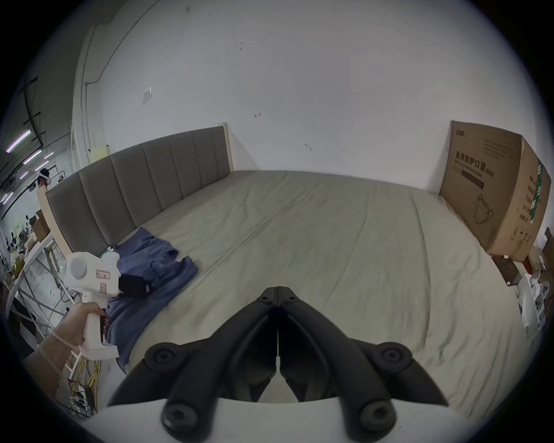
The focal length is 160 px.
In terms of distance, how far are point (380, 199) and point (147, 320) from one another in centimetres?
88.2

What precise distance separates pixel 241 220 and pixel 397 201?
0.677 meters

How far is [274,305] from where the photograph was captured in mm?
85

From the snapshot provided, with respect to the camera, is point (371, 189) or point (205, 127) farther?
point (205, 127)

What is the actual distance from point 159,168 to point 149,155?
0.283 feet

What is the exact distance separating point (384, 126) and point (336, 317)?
97.6 centimetres

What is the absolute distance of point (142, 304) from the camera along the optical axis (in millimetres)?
254

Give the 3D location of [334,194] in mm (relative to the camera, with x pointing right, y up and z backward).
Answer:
(250, 118, -682)

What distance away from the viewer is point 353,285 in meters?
0.303

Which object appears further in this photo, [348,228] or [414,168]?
[414,168]

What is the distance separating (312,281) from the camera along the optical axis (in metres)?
0.326

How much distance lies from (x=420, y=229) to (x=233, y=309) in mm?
621

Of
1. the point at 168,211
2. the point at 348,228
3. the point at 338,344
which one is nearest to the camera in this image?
the point at 338,344

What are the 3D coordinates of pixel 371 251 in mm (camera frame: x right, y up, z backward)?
(247, -78, -377)

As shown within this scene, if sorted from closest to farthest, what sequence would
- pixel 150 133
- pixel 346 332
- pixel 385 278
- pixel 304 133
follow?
pixel 346 332
pixel 385 278
pixel 304 133
pixel 150 133

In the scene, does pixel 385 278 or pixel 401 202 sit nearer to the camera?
pixel 385 278

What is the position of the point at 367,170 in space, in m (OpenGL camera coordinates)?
(0.551, 0.314, -0.870)

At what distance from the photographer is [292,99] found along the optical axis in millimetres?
807

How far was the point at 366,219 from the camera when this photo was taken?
0.507 meters

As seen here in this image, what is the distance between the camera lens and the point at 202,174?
35.88 inches

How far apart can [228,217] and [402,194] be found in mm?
843

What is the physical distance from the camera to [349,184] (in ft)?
2.595

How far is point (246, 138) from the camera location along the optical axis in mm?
1050
